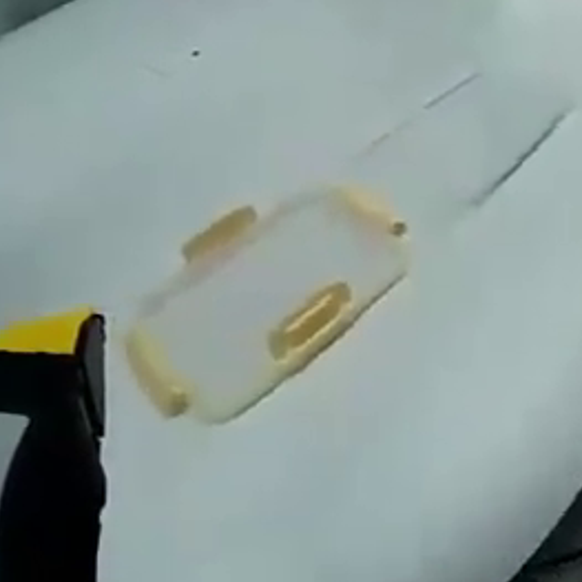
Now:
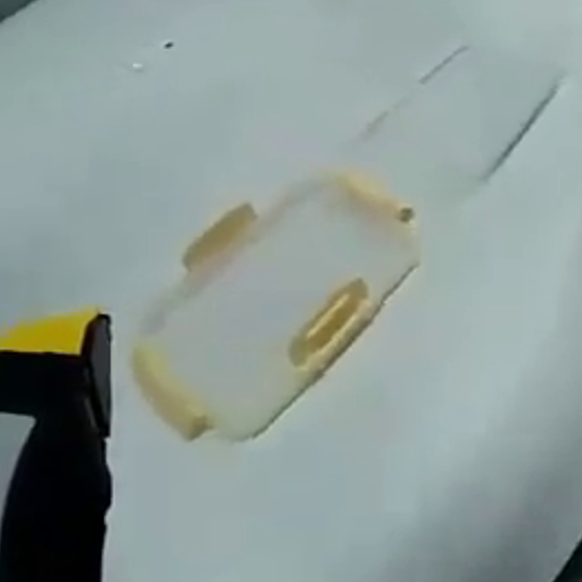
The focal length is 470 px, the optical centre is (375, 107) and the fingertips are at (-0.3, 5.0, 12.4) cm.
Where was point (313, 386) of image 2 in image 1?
[291, 378]
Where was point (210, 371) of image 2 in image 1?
[197, 356]
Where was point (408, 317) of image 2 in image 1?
[394, 322]
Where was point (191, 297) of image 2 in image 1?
[191, 286]
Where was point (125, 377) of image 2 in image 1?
[118, 358]
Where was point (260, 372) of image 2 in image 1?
[241, 362]
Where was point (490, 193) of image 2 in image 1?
[484, 216]
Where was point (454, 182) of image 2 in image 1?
[449, 203]
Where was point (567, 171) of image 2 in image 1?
[563, 198]
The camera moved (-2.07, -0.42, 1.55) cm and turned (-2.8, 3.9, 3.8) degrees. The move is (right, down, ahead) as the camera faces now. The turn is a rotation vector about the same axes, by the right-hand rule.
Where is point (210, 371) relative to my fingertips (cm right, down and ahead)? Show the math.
Match in image 1: (197, 356)
Lens distortion: significant, but it mostly cancels in the depth
With the camera's turn undone = (197, 356) rotated by (2.8, -3.9, -3.8) degrees = (181, 346)
Parallax in x = 181 − 210 = -29 px
Pixels from centre = 181 − 375 = -194 px
Depth = (focal length × move right − pixels from centre × move ahead) / parallax = (470 × (-2.07) − (-194) × 1.55) / (-29) = (-972.9 − (-300.7)) / (-29) = -672.2 / (-29) = 23.2 cm
Right of the camera ≈ -9.7 cm
Down from the camera ≈ 15.5 cm
From the fingertips = (right, down, depth) − fingertips = (-9.7, 15.5, 23.2) − (-0.3, 5.0, 12.4) = (-9.4, 10.5, 10.8) cm
If I closed now, would that point be between the fingertips? no
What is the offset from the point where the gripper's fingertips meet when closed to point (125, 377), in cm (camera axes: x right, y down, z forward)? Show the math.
Match in image 1: (118, 358)
Lens distortion: too large to triangulate
Depth by eye ≈ 22.2 cm
Right of the camera ≈ -15.3 cm
Down from the camera ≈ 16.5 cm
From the fingertips = (right, down, depth) − fingertips = (-15.3, 16.5, 22.2) − (-0.3, 5.0, 12.4) = (-15.0, 11.5, 9.8) cm
If I closed now, would that point be between the fingertips? no
